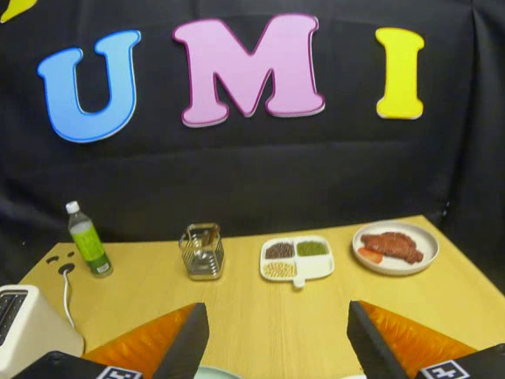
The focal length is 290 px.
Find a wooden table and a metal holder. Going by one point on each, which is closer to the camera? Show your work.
Wooden table: pixel (272, 342), depth ≈ 41.4 cm
Metal holder: pixel (202, 252), depth ≈ 58.1 cm
Compare the depths: 41.4 < 58.1
Closer: wooden table
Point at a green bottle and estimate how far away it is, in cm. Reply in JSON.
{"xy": [88, 242], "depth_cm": 55.5}
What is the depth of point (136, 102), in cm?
63.6
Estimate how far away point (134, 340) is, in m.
0.09
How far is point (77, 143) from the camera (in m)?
0.66
